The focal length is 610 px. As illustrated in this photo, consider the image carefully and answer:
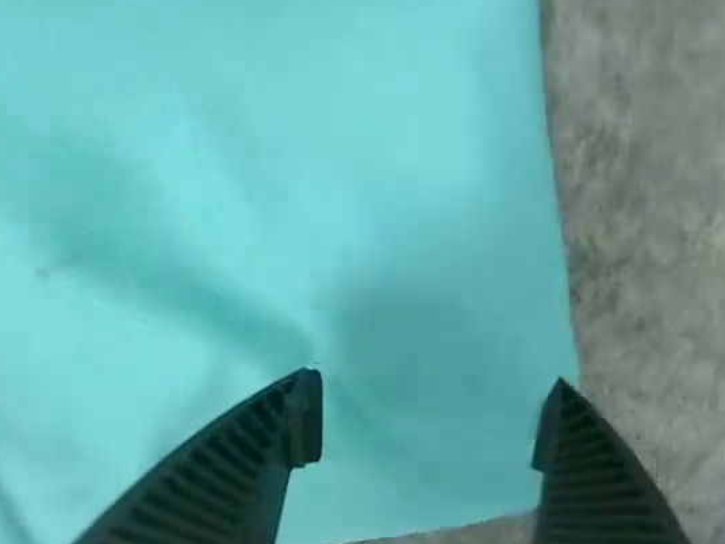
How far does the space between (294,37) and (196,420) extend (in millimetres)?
94

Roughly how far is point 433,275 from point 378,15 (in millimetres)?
61

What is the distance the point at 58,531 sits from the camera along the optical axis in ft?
0.495

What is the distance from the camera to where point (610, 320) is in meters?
0.172

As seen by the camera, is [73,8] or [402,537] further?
[402,537]

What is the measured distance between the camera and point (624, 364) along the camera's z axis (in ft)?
0.574

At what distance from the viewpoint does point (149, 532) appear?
8.4cm

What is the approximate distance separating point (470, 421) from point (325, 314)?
4.9 cm

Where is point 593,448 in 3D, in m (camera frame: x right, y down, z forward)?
(0.038, 0.029, 0.100)

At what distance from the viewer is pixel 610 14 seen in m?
0.155

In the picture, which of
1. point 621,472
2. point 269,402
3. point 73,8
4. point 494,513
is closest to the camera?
point 621,472

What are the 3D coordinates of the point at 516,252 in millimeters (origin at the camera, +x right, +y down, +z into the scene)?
(39, -5, 153)

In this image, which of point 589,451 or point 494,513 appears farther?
point 494,513

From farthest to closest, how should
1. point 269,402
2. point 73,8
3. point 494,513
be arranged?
point 494,513, point 73,8, point 269,402

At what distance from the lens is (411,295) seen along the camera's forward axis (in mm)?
152

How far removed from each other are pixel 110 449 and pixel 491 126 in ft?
0.397

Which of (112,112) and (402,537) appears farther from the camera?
(402,537)

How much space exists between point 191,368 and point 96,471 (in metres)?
0.034

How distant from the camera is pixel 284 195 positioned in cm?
14.5

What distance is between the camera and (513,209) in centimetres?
15.1

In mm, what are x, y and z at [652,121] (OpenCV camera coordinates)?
(77, -40, 163)

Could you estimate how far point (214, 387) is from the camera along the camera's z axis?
150 millimetres
